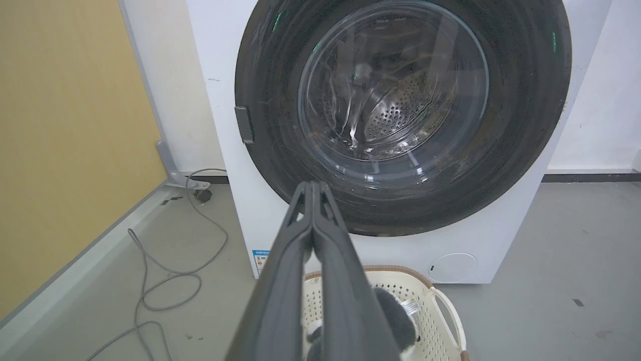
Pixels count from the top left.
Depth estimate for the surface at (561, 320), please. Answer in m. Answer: It's 0.527 m away.
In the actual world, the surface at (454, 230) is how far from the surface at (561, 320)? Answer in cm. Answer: Somewhere around 35.2 cm.
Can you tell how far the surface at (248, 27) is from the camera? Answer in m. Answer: 0.333 m or so.
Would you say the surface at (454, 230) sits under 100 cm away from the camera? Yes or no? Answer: Yes.
